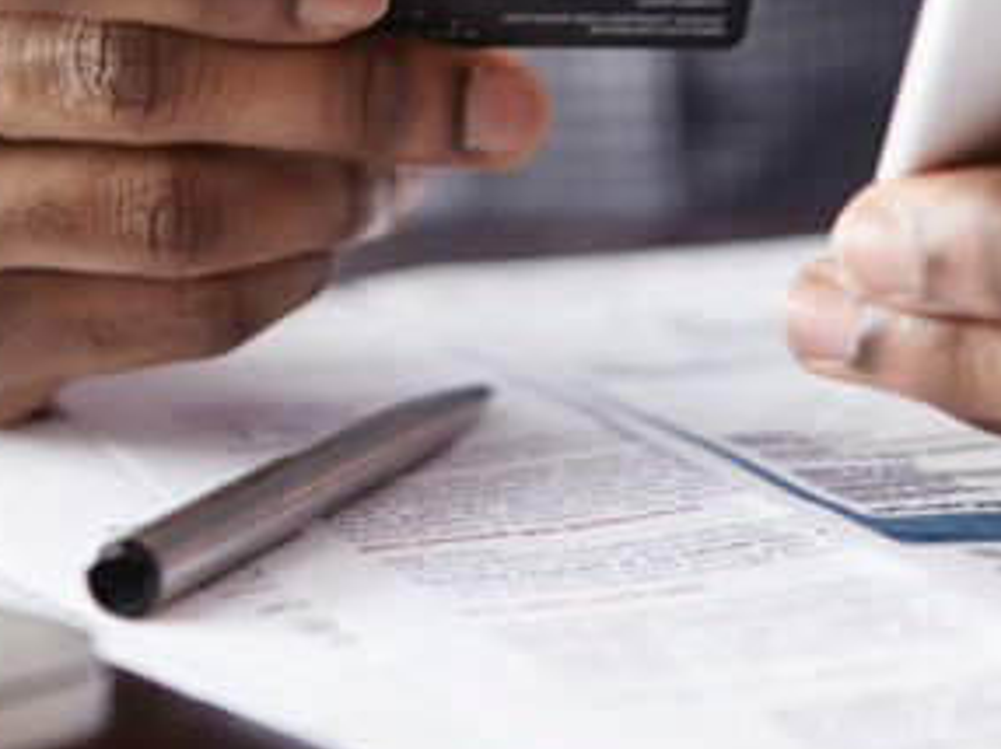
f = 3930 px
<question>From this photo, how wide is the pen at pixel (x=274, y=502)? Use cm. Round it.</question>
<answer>1 centimeter</answer>
